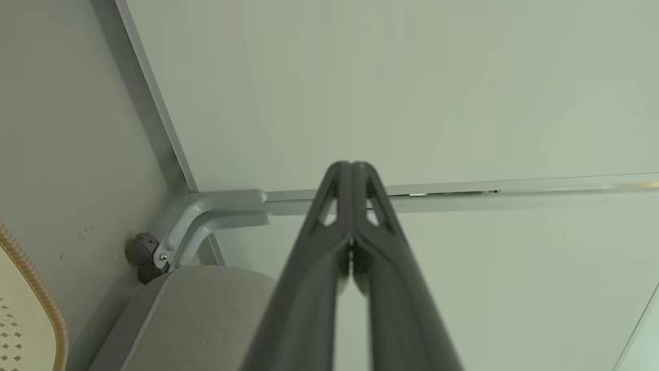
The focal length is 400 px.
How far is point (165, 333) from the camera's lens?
65.6 centimetres

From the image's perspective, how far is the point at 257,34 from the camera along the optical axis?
70.5cm

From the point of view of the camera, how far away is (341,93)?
76.6cm

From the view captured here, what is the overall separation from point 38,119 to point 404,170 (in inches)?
26.28

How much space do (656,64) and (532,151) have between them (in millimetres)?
259

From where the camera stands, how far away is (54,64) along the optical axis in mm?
631

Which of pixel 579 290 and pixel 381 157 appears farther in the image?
pixel 579 290

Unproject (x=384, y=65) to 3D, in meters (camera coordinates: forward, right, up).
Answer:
(0.723, 0.102, 0.221)

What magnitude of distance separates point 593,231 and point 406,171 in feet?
1.572

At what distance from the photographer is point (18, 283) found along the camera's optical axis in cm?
42.3

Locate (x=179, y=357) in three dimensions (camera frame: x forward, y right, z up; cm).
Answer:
(62.2, -22.4, -25.7)

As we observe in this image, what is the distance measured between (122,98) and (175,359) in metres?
0.504

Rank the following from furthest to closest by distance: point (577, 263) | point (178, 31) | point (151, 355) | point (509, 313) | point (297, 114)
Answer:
point (509, 313) > point (577, 263) > point (297, 114) > point (178, 31) > point (151, 355)

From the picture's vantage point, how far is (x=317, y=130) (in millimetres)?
822

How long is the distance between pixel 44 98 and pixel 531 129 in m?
0.863

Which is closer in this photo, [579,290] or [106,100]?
[106,100]

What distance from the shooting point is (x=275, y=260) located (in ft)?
3.526

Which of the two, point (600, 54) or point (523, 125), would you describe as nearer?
point (600, 54)

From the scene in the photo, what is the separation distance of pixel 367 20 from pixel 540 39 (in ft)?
0.993

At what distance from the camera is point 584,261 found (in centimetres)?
99.3

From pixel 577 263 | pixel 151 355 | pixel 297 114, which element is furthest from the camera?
pixel 577 263

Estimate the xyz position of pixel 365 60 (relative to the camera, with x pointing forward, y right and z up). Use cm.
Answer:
(71.9, 6.7, 23.0)

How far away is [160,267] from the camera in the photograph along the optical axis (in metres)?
0.822
